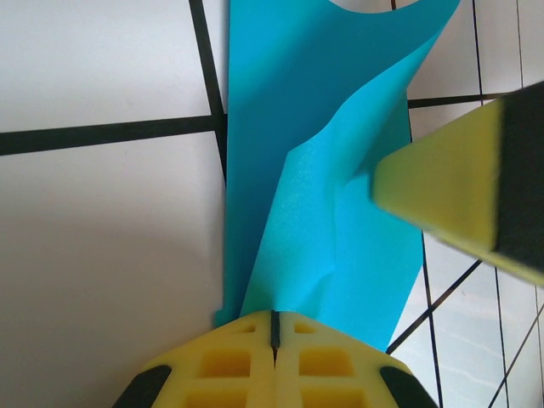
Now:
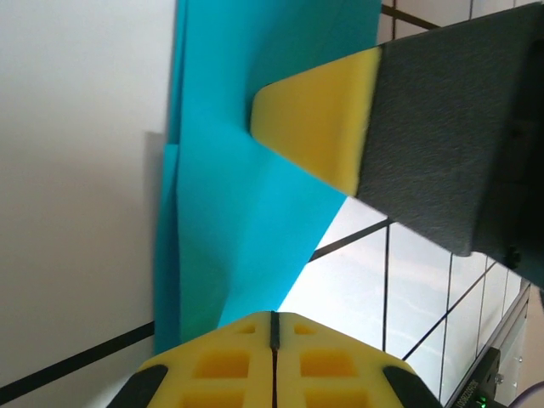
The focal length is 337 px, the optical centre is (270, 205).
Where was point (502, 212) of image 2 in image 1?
out of view
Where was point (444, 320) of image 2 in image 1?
[504, 382]
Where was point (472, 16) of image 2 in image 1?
[481, 73]
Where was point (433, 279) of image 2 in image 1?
[485, 347]
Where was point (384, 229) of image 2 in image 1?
[427, 319]
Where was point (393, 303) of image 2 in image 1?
[447, 391]
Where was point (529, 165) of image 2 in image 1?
out of view
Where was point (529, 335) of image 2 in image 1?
out of view
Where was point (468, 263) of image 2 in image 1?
[518, 314]
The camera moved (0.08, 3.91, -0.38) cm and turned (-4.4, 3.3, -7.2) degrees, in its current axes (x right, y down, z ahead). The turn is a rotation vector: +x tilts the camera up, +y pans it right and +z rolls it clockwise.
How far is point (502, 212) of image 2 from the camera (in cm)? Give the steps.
In image 1: out of view, so can't triangulate
Estimated depth: about 8.3 cm
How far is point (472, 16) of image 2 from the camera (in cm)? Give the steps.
In image 1: (481, 73)
Lens distortion: small
Without the rotation = (481, 73) rotated by (4.4, -3.3, 7.2) degrees = (477, 74)
Shift in y = 74 - 16 = 58 px
Pixels from centre = 74 - 205 = -131 px
Depth = (focal length * move down - pixels from centre * move ahead) / shift = (337 * 3.91 - (-131) * (-0.38)) / 58 = (1317.67 - 49.78) / 58 = 1267.89 / 58 = 21.9 cm
